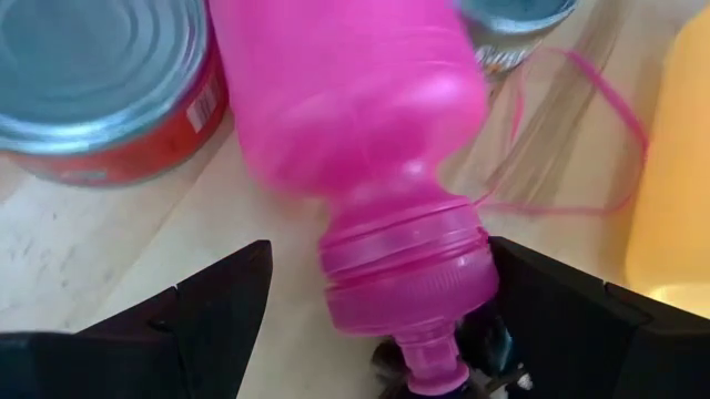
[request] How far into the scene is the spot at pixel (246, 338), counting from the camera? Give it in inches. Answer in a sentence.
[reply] The camera is 3.4 in from the spot at pixel (246, 338).
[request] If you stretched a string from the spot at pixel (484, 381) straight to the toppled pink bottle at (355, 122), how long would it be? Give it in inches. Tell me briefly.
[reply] Somewhere around 3.4 in.
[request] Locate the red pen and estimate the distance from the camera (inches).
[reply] I'd need a view that shows the red pen, and this one doesn't.
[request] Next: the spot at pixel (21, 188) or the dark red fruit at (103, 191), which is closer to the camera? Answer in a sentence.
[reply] I can't spot any dark red fruit.
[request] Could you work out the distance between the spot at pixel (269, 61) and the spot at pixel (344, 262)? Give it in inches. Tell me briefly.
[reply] About 2.2 in.
